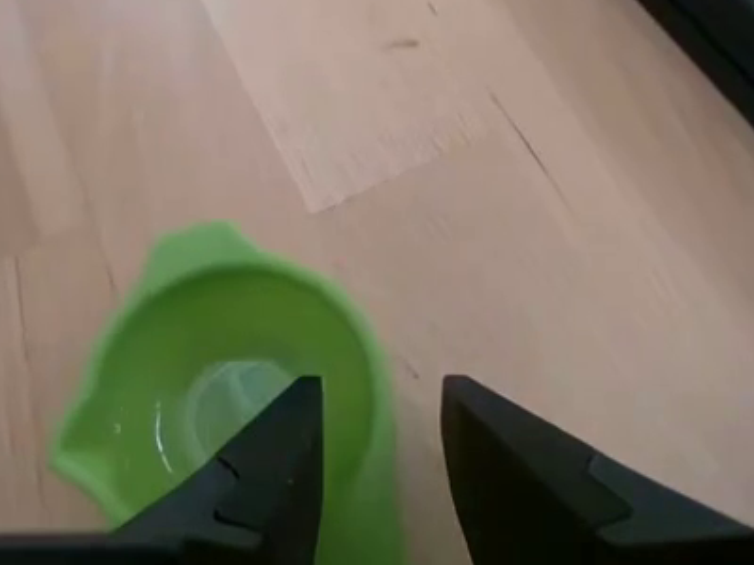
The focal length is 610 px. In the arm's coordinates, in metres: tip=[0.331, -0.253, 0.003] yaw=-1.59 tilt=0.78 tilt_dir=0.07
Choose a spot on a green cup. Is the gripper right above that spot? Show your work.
Green cup: at (232, 324)
Where the gripper would land: (387, 421)
Gap right in the picture ≈ -0.031 m
Gap up in the picture ≈ 0.019 m
Picture right, in the arm's axes = (cos(yaw), sin(yaw)) = (cos(-1.59), sin(-1.59)) = (-0.019, -1.000)
Picture up, in the arm's axes = (-sin(yaw), cos(yaw)) = (1.000, -0.019)
Move = gap right × picture right + gap up × picture up = -0.031 × (-0.019, -1.000) + 0.019 × (1.000, -0.019) = (0.020, 0.031) m
Target = tip + move = (0.331, -0.253) + (0.020, 0.031) = (0.351, -0.222) m
Length of the move = √(0.020² + 0.031²) = 0.037 m
Lined up (within 0.02 m)? 0.037 ≥ 0.02, so no
